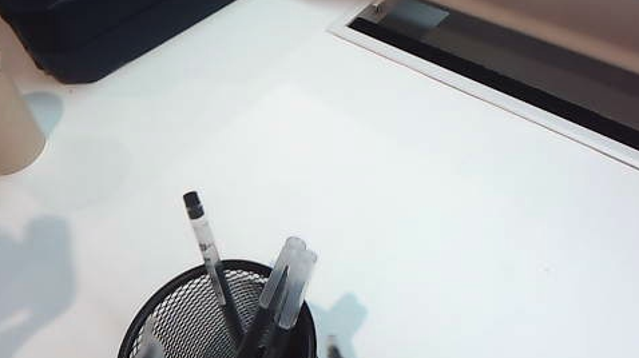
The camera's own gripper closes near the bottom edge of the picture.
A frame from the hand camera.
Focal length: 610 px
So how far away from us is the pen container at (177,334) in this picture in millimeters?
302 millimetres.

How far is the pen container at (177,334) laterally from where the fingertips are in millimeters?
Left by 54 millimetres.

